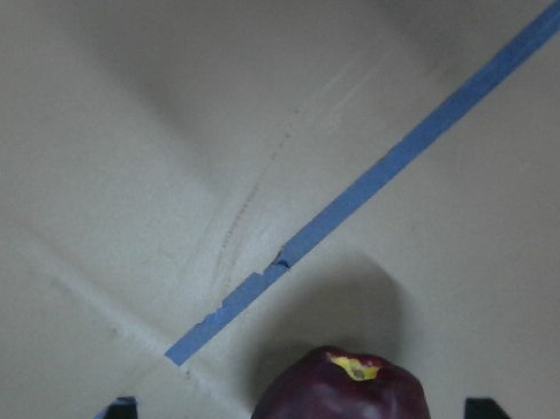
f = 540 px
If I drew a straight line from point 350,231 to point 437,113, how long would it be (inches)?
2.3 in

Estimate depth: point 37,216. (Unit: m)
0.211 m

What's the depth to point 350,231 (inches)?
8.8 in

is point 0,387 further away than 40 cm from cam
No

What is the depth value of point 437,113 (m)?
0.208 m

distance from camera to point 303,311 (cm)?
23.7 cm

